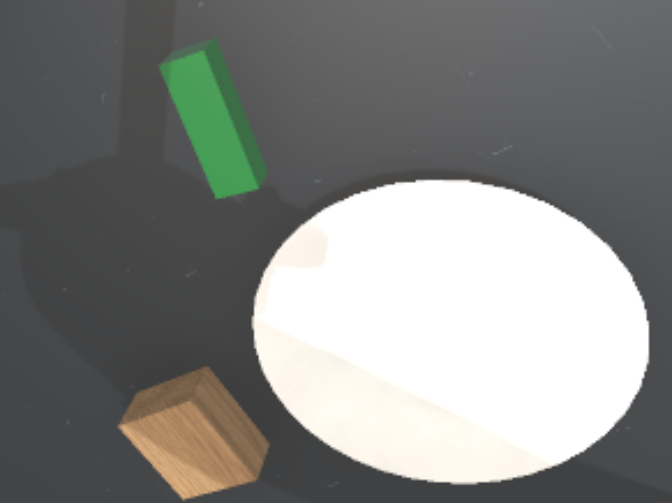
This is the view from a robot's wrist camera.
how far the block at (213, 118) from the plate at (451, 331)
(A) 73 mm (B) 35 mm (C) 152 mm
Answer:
C
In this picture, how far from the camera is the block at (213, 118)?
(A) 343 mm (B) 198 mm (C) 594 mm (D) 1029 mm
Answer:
A
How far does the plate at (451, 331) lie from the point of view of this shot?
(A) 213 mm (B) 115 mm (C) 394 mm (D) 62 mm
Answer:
C
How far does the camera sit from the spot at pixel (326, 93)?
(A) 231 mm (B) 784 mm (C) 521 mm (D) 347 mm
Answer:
D
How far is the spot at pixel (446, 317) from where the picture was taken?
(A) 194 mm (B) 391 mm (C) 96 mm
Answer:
B
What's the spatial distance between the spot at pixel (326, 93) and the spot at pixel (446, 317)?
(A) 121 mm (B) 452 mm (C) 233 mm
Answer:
A
